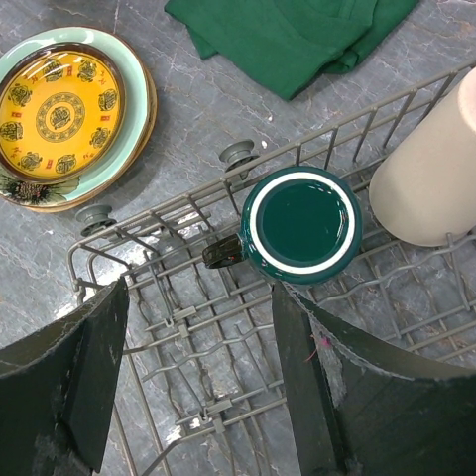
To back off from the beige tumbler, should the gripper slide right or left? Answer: left
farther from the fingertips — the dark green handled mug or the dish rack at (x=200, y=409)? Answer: dish rack
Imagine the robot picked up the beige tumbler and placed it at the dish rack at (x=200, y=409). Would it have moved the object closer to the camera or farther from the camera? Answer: farther
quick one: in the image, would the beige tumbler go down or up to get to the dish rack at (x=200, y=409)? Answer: down
